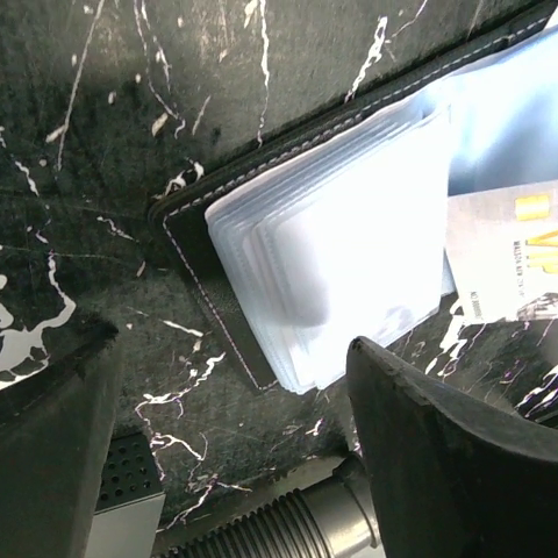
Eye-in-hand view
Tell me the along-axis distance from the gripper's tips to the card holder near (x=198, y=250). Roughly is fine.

1cm.

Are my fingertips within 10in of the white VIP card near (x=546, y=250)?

Yep.

